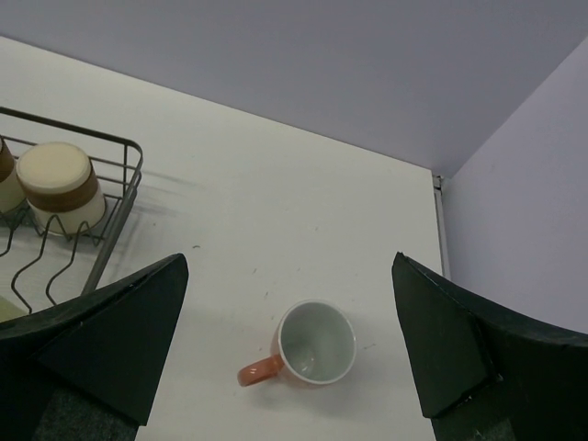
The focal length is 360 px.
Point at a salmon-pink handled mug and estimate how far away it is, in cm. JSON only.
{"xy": [313, 351], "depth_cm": 43.3}
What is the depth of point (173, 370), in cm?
39.1
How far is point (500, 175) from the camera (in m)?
0.57
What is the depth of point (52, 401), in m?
0.07
